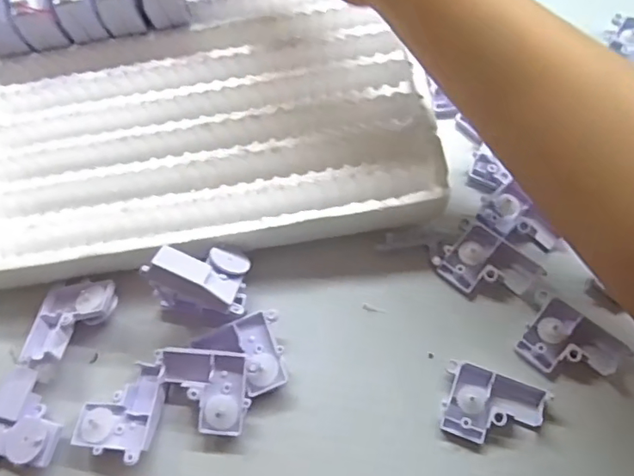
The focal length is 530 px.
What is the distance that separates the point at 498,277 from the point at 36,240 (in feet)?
0.88

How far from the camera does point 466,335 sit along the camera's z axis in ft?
0.94

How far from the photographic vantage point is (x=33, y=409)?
0.29 metres

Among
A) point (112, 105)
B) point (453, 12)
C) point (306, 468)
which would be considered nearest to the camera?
point (453, 12)

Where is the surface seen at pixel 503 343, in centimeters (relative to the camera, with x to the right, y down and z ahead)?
(10.1, 5.7, 28.1)

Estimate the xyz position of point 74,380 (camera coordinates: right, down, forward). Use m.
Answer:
(-0.134, 0.079, 0.297)

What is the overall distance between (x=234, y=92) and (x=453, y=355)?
209mm

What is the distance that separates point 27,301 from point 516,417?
28.8 centimetres

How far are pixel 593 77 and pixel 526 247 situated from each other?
0.12 metres

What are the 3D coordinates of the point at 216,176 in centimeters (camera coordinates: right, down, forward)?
(-6.0, -3.7, 32.4)

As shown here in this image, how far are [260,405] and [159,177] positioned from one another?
146 millimetres

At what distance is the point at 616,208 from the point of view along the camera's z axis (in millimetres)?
211

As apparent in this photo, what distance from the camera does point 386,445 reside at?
0.869 ft

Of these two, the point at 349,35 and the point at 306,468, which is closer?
the point at 306,468

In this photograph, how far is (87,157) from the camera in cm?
33.5

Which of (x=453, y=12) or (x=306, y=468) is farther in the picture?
(x=306, y=468)

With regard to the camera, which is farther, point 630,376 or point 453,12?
point 630,376

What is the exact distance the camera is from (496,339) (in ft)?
0.93

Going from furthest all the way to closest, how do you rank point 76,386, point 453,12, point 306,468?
point 76,386 > point 306,468 > point 453,12

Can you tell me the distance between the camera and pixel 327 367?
0.936 feet

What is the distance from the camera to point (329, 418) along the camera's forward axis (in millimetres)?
274

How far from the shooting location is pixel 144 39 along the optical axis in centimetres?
36.2

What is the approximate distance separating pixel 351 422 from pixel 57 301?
0.18m
